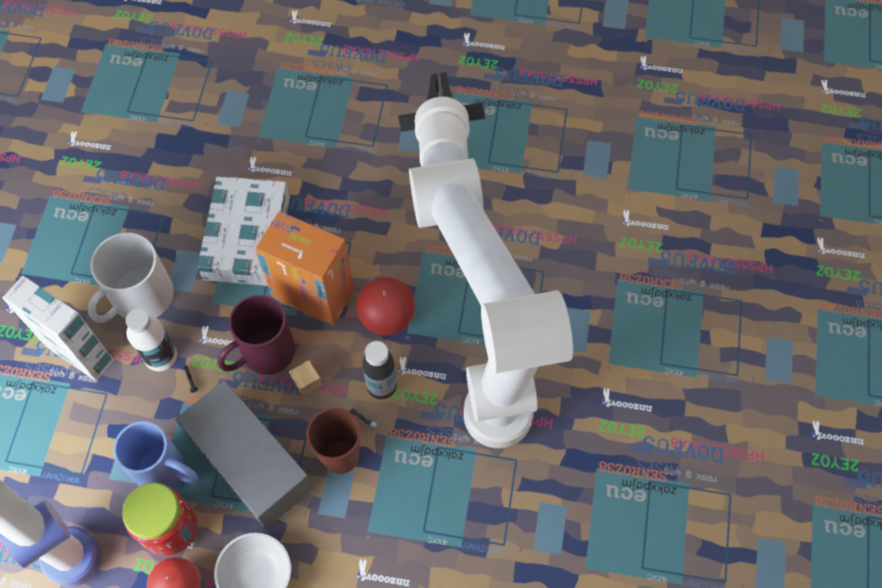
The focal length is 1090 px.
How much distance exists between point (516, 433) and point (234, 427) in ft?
1.245

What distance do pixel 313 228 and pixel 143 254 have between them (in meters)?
0.287

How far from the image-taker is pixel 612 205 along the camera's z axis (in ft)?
5.469

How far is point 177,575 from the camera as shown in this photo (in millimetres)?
1375

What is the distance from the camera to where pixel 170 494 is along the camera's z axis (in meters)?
1.372

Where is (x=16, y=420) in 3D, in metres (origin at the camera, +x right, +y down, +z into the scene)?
(-0.596, 0.178, 1.527)

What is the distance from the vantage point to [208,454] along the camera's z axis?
1.434 m

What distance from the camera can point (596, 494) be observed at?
147.7 centimetres

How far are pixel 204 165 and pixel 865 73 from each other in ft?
3.525

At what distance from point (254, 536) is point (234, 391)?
0.636 feet

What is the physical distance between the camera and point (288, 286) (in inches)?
60.04

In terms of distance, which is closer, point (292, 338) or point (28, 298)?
point (28, 298)

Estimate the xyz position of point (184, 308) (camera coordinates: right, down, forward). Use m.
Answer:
(-0.378, 0.021, 1.599)

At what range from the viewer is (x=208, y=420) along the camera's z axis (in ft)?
4.770

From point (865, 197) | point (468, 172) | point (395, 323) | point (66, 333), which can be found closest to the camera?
point (468, 172)

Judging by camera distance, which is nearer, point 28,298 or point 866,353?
point 28,298

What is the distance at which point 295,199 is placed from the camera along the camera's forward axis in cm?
167.5

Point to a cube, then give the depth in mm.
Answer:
(306, 378), 1517 mm
